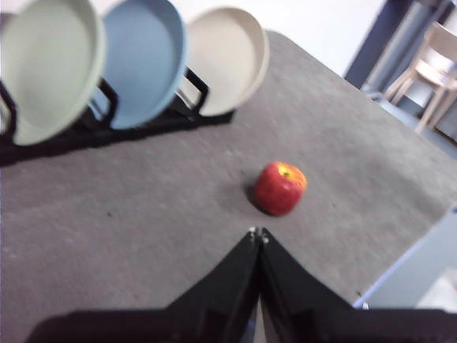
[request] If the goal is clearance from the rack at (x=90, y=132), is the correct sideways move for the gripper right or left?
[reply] right
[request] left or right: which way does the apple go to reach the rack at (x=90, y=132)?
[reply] left
